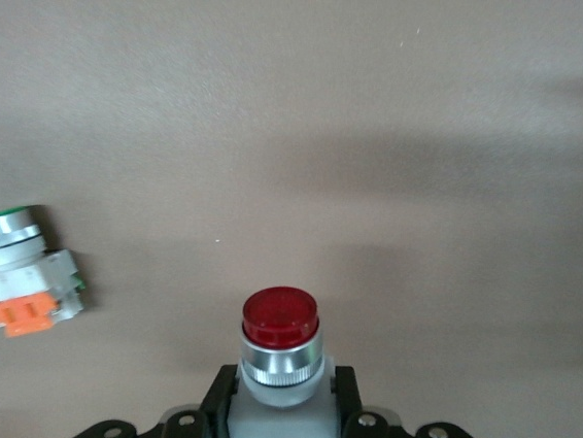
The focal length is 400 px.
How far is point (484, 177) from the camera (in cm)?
21.5
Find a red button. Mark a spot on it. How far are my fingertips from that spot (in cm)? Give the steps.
Where the fingertips would meet: pixel (286, 402), depth: about 16.4 cm
Red button: pixel (281, 319), depth: about 12.2 cm
Ahead = object depth - fingertip depth = 12.2 - 16.4 = -4.2 cm
Right of the fingertips: about 0.1 cm
Down from the fingertips: about -4.2 cm
Total distance = sqrt(ahead^2 + right^2 + down^2) = sqrt((-4.2)^2 + 0.1^2 + (-4.2)^2) = 5.9 cm
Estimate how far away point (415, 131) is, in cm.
20.7
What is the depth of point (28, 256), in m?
0.201
